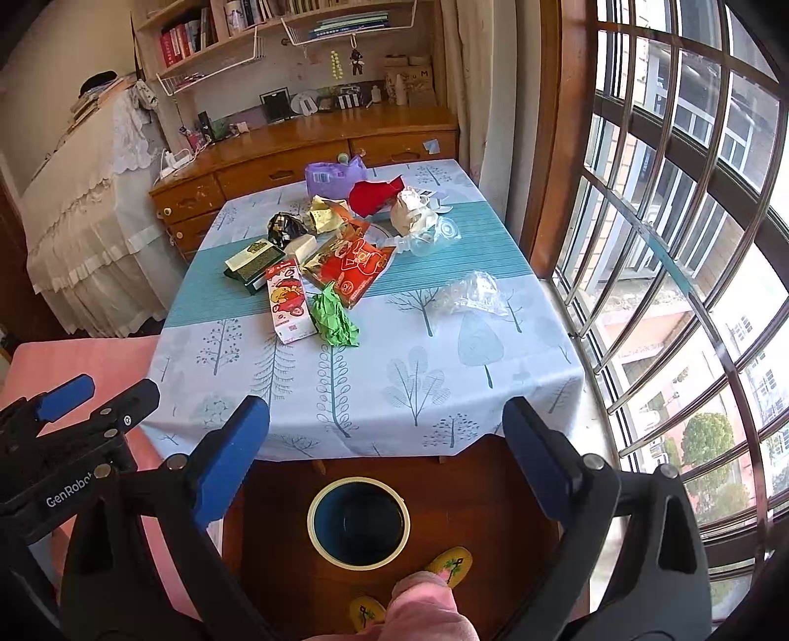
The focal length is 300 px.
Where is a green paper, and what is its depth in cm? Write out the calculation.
Position in the image: (335, 328)
Edge pixels: (318, 293), (346, 345)
Size in the image = √((346 - 318)² + (345 - 293)²) = 59 px
True size ≈ 8.2 cm
Depth = focal length × true size / size in the image = 300 × 8.2 / 59 = 41.7 cm
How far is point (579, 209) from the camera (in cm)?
71.3
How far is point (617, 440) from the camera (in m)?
0.56
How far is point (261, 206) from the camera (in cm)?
75.8
